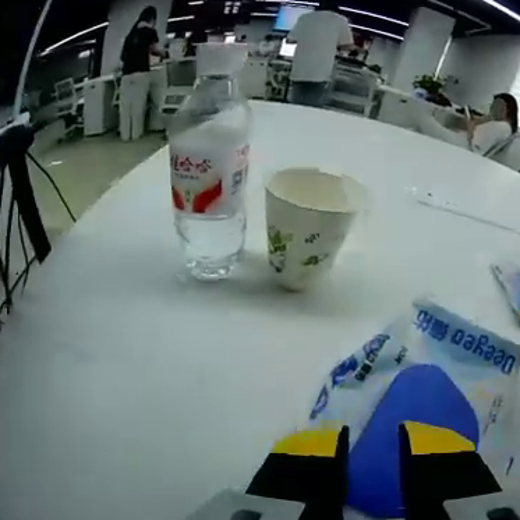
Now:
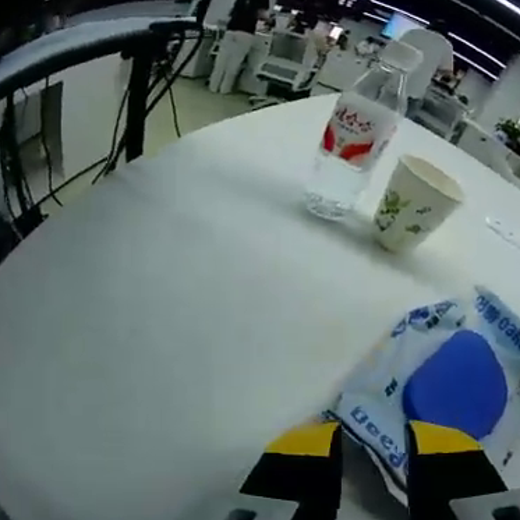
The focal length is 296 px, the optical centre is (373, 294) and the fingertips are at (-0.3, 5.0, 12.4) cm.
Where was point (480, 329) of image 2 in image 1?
[428, 356]
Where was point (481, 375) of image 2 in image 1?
[442, 413]
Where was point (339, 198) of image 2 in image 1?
[219, 252]
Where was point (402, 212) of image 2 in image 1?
[289, 247]
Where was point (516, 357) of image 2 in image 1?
[483, 370]
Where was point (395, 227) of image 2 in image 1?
[290, 266]
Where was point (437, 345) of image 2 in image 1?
[375, 399]
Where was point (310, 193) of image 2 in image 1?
[188, 256]
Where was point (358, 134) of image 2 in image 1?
[200, 178]
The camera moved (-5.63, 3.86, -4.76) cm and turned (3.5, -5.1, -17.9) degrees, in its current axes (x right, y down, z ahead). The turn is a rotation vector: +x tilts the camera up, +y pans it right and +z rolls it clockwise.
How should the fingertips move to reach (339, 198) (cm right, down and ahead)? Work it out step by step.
In image 1: (219, 252)
Lens distortion: too large to triangulate
Depth by eye ≈ 26.2 cm
Right of the camera ≈ -3.2 cm
Down from the camera ≈ -8.9 cm
Offset = (right, down, depth) - fingertips = (-3.2, -8.9, 26.2) - (-0.3, 5.0, 12.4) = (-2.9, -13.9, 13.8) cm
Would the fingertips close on that exact spot? no
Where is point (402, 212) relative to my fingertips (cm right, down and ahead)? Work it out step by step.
In image 1: (289, 247)
Lens distortion: small
With the camera's turn undone = (289, 247) rotated by (-3.5, 5.1, 17.9) degrees = (332, 247)
Disparity in x = 332 - 402 = -70 px
Pixels from centre = 332 - 373 = -41 px
Depth = (focal length * move right - pixels from centre * move ahead) / disparity = (296 * (-5.63) - (-41) * (-4.76)) / (-70) = (-1666.48 - 195.16) / (-70) = -1861.64 / (-70) = 26.6 cm
Right of the camera ≈ 2.6 cm
Down from the camera ≈ -7.6 cm
Offset = (right, down, depth) - fingertips = (2.6, -7.6, 26.6) - (-0.3, 5.0, 12.4) = (2.9, -12.6, 14.2) cm
Would the fingertips close on that exact spot? no
